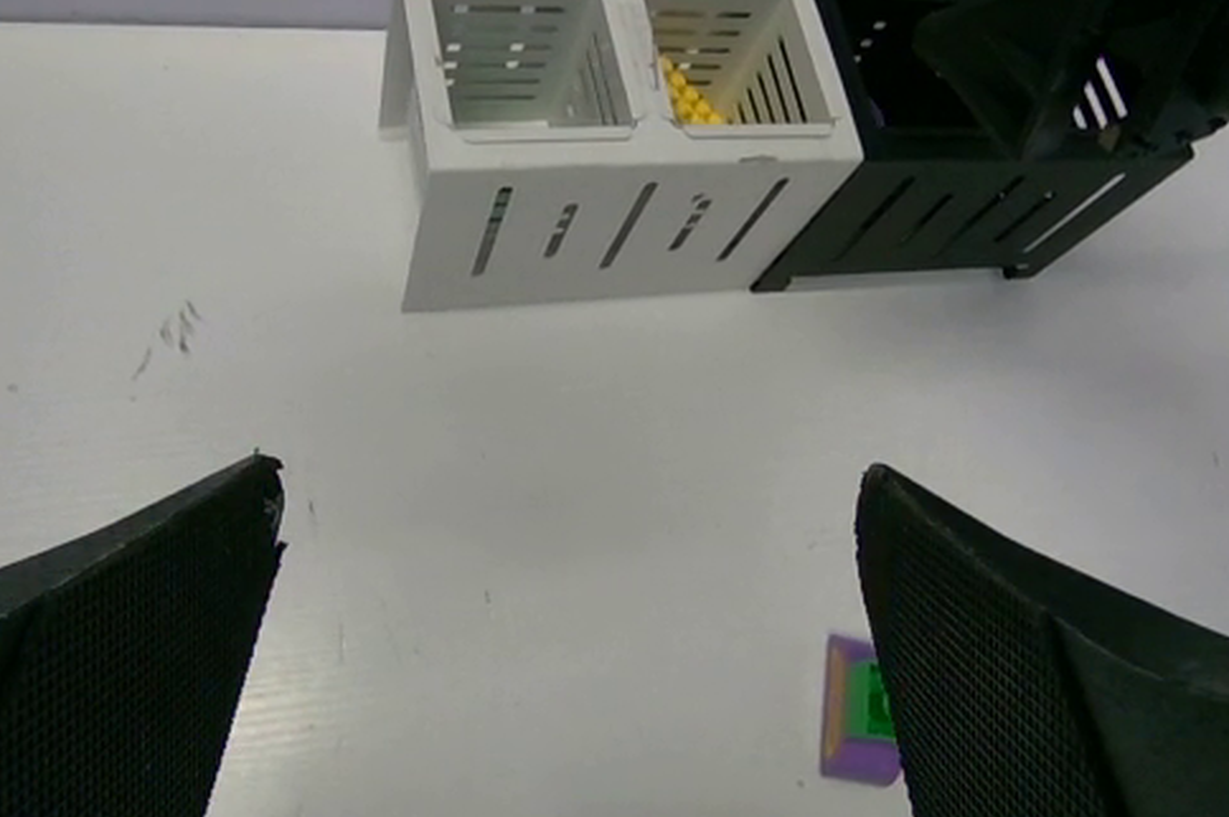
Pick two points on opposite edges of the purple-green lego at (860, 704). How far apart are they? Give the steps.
True size ≈ 6.3 cm
Endpoints: (860, 640), (860, 782)
Size in pixels = 782 - 640 = 142 px
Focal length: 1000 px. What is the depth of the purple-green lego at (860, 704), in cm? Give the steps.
Depth = focal length × true size / size in pixels = 1000 × 6.3 / 142 = 44.4 cm
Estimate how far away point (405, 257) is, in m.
0.497
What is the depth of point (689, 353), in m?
0.518
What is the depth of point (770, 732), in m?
0.451
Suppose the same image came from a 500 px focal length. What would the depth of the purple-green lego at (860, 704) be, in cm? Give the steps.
Depth = focal length × true size / size in pixels = 500 × 6.3 / 142 = 22.2 cm
